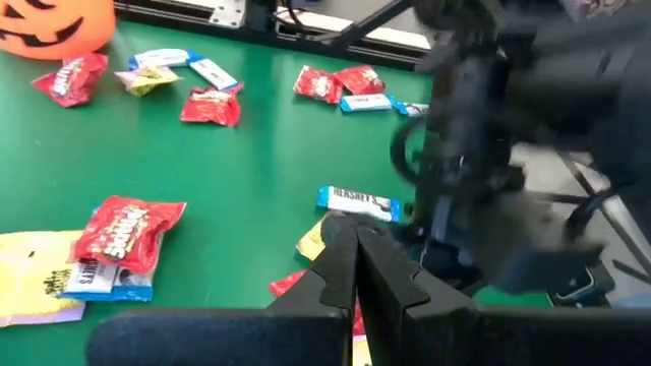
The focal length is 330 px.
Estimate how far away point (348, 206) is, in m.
0.364
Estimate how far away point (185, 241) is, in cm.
30.8
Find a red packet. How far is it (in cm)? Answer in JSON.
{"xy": [66, 85], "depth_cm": 38.5}
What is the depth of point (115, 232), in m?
0.274
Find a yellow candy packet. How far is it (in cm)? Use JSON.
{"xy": [140, 79], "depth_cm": 41.2}
